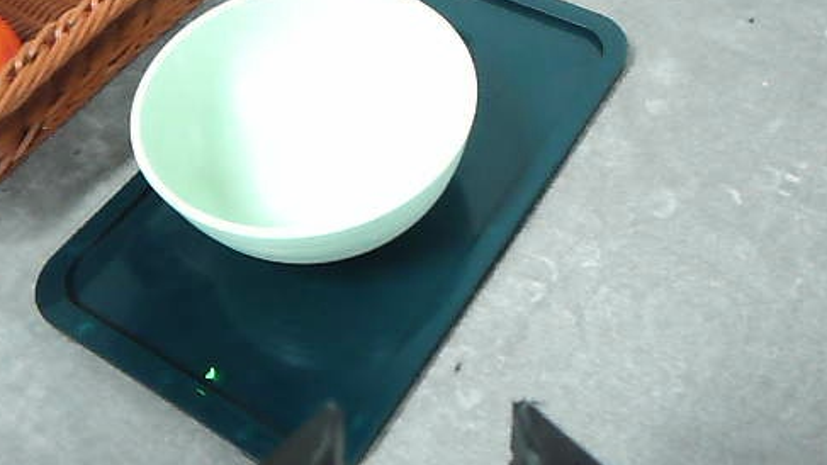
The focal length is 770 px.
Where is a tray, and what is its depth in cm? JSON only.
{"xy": [248, 341], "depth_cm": 31.0}
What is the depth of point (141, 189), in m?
0.35
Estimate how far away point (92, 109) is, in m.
0.39
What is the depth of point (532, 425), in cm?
11.5
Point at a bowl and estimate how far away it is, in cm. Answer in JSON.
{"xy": [301, 119], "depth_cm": 35.1}
